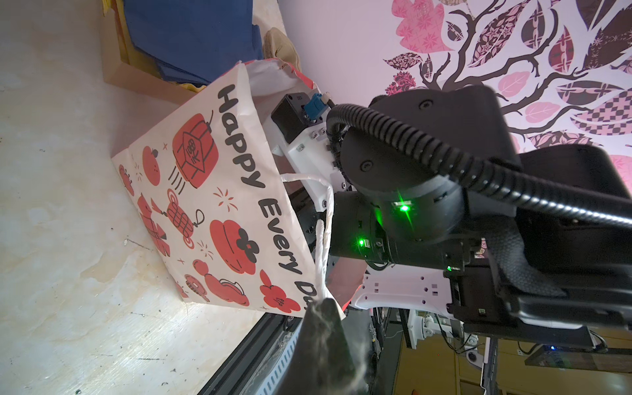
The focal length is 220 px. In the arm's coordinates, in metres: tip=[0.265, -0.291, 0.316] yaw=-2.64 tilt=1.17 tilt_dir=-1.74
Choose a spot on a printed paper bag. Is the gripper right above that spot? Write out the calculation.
Printed paper bag: pixel (202, 183)
Spot straight below the gripper: (97, 288)
Error right in the image ≈ 0.003 m
Error up in the image ≈ 0.082 m
Image right, in the arm's axes = (cos(yaw), sin(yaw)) = (cos(-2.64), sin(-2.64)) = (-0.877, -0.481)
Image up, in the arm's axes = (-sin(yaw), cos(yaw)) = (0.481, -0.877)
Move = error right × image right + error up × image up = 0.003 × (-0.877, -0.481) + 0.082 × (0.481, -0.877) = (0.037, -0.073) m
New position = tip + move = (0.265, -0.291) + (0.037, -0.073) = (0.302, -0.364) m
Distance to move = √(0.037² + (-0.073)²) = 0.082 m
Lined up (within 0.02 m)? 0.082 ≥ 0.02, so no
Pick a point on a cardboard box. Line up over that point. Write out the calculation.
Cardboard box: pixel (121, 74)
Spot straight below the gripper: (97, 288)
Error right in the image ≈ -0.044 m (measured in the arm's xy plane; from this camera angle, the point appears right of the landing spot)
Error up in the image ≈ 0.233 m
Image right, in the arm's axes = (cos(yaw), sin(yaw)) = (cos(-2.64), sin(-2.64)) = (-0.877, -0.481)
Image up, in the arm's axes = (-sin(yaw), cos(yaw)) = (0.481, -0.877)
Move = error right × image right + error up × image up = -0.044 × (-0.877, -0.481) + 0.233 × (0.481, -0.877) = (0.151, -0.183) m
New position = tip + move = (0.265, -0.291) + (0.151, -0.183) = (0.416, -0.474) m
Distance to move = √(0.151² + (-0.183)²) = 0.237 m
Lined up before the move (within 0.02 m)? 0.237 ≥ 0.02, so no
